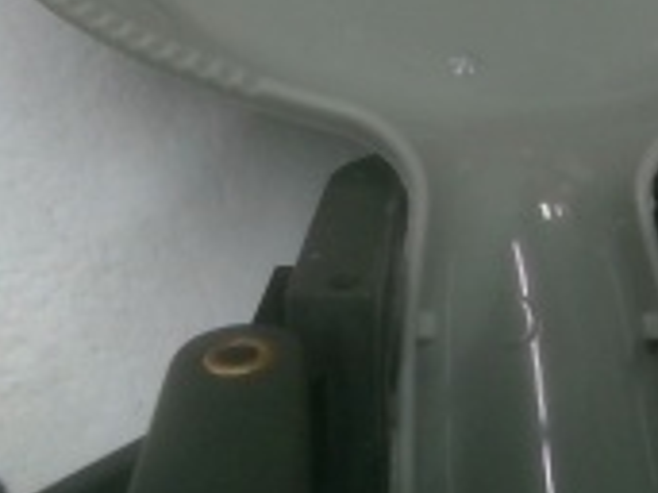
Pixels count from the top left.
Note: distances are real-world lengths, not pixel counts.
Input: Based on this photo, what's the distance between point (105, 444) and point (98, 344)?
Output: roughly 0.015 meters
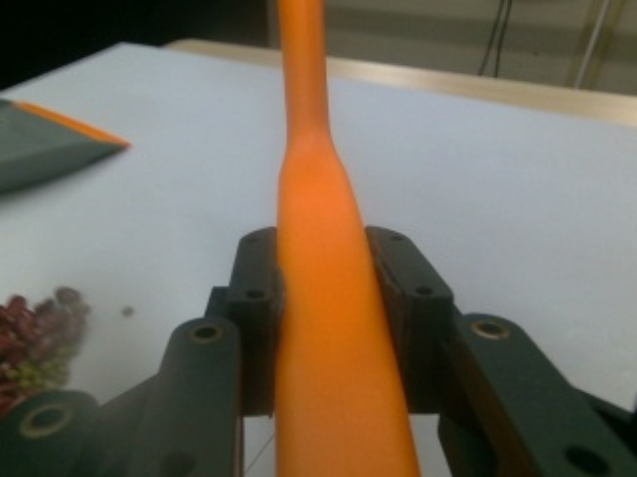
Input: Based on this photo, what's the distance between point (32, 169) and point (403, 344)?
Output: roughly 0.294 meters
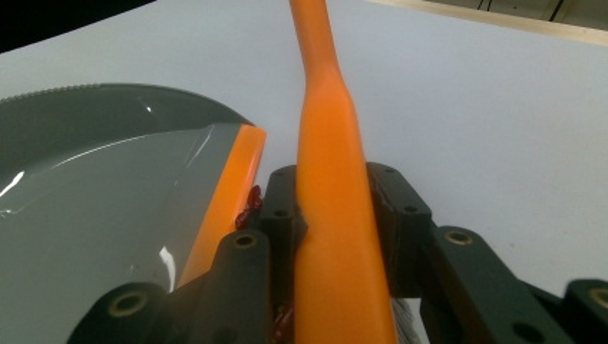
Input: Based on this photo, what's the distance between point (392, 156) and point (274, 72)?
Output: roughly 0.132 meters
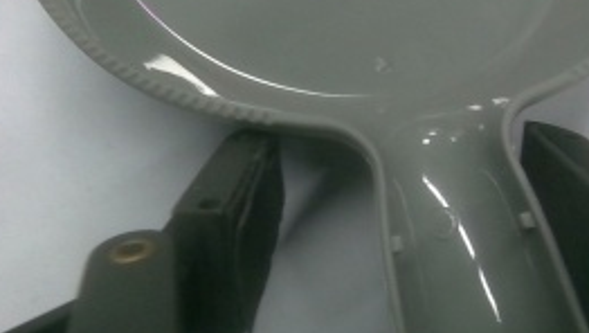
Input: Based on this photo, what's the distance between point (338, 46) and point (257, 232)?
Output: roughly 0.065 meters
